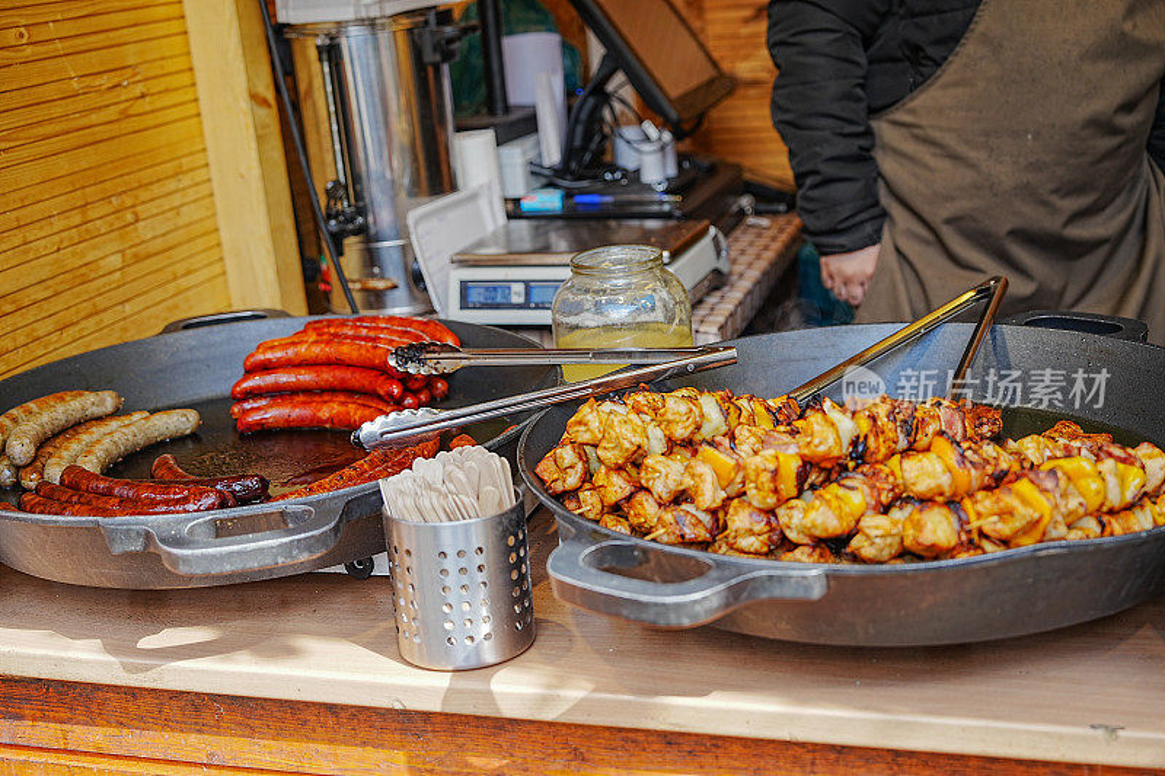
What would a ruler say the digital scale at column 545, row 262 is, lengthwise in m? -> 0.36
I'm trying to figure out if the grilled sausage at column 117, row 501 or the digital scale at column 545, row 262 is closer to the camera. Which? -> grilled sausage
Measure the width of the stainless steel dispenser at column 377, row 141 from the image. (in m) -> 0.20
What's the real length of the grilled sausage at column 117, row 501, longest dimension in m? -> 0.15
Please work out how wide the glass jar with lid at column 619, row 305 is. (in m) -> 0.13
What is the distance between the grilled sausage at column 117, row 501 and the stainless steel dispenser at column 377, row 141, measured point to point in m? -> 0.96
